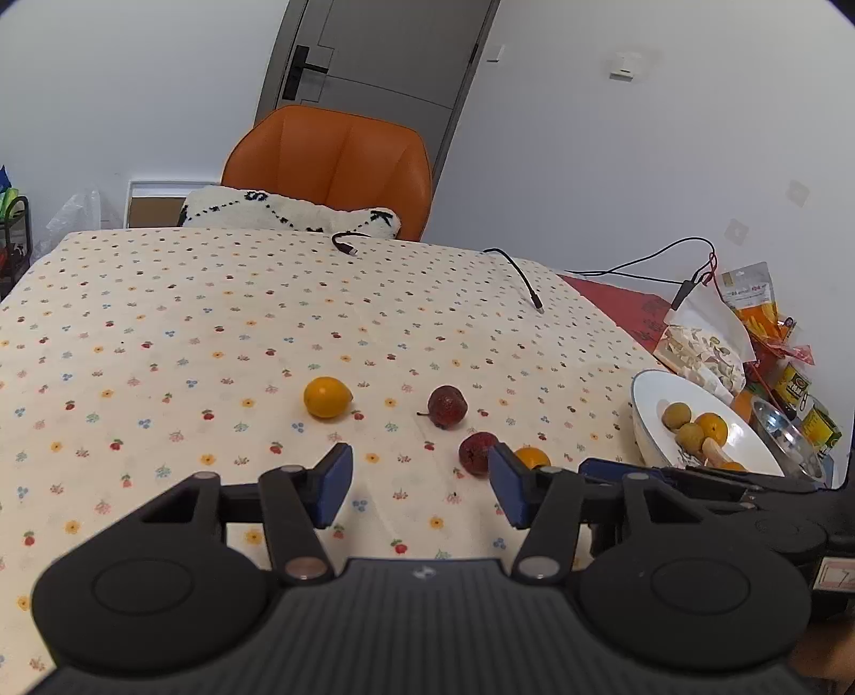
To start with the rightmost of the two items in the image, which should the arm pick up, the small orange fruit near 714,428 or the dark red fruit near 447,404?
The small orange fruit
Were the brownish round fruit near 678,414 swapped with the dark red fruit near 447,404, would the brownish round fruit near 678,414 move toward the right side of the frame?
No
